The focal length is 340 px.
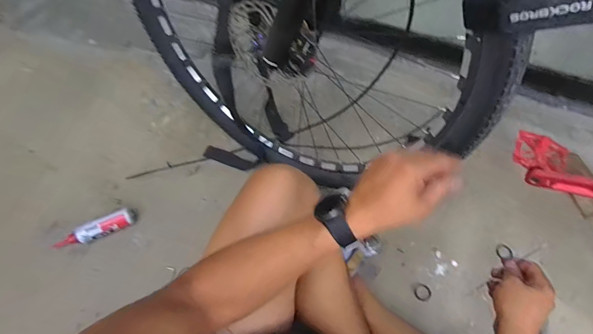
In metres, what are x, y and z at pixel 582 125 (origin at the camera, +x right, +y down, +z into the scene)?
(0.787, -0.113, 0.937)

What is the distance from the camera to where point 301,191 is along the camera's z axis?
56.5 cm

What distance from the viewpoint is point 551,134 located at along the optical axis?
919mm

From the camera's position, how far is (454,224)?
80.0 cm

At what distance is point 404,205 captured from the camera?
39.1 centimetres

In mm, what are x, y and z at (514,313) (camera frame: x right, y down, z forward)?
(304, 205, 476)

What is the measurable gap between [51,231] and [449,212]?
95.9 centimetres

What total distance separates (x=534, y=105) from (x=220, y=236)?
3.071 ft

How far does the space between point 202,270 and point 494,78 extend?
1.411ft

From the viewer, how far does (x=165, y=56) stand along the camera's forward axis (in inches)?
30.81

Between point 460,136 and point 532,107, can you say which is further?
point 532,107

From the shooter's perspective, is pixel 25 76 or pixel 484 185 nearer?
pixel 484 185

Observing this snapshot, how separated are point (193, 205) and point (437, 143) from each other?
574mm

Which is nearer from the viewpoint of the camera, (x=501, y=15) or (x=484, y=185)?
(x=501, y=15)

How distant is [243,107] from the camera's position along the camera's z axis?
2.567 feet

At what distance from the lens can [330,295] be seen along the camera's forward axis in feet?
1.933

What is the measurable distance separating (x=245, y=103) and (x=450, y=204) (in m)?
0.542

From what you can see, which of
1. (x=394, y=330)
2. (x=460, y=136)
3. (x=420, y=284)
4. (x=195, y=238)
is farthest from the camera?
(x=195, y=238)

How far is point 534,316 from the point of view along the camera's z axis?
0.476 meters

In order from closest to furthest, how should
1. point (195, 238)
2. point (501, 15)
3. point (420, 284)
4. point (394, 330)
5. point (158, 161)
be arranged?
point (501, 15) < point (394, 330) < point (420, 284) < point (195, 238) < point (158, 161)

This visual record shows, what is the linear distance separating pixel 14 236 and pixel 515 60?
1034mm

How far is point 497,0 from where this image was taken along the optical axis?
35.9 centimetres

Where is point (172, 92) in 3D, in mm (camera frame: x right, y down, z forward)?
(-361, -218, 994)
